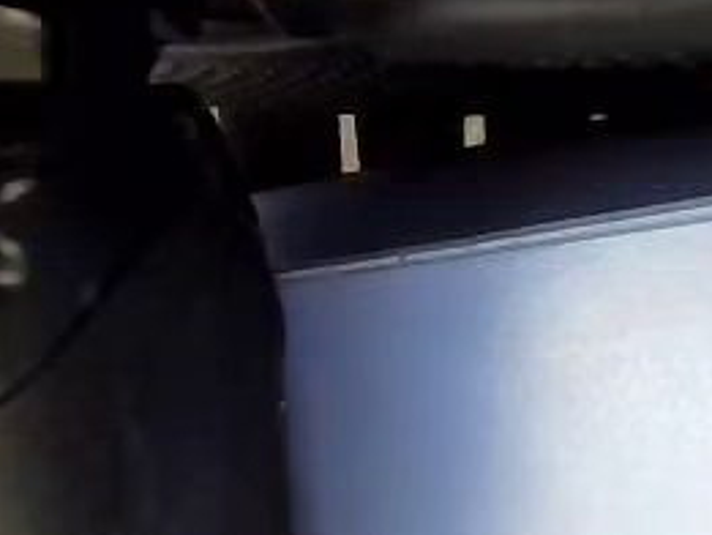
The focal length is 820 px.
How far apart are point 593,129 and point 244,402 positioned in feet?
0.134

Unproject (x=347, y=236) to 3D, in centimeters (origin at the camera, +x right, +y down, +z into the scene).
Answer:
(-0.1, -0.2, 7.0)

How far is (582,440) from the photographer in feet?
0.210

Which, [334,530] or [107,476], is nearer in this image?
[107,476]

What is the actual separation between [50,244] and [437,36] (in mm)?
32

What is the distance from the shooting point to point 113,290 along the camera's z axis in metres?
0.046

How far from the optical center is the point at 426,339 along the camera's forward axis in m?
0.065

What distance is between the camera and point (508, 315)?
0.063 meters

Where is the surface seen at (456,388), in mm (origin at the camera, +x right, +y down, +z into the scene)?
(8, 10, 66)

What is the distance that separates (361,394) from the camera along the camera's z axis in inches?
2.68

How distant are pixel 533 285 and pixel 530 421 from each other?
11mm

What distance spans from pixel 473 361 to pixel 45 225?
0.034 metres

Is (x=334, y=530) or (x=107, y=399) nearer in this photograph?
(x=107, y=399)

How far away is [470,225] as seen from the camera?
0.065 meters

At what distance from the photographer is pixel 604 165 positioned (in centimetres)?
6.8

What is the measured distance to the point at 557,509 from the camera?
66 mm

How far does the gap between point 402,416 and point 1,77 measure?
38mm

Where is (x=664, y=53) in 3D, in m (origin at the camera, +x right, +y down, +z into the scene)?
(0.024, -0.017, 0.065)

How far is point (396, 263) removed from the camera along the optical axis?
64mm

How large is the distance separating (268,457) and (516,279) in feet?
0.080
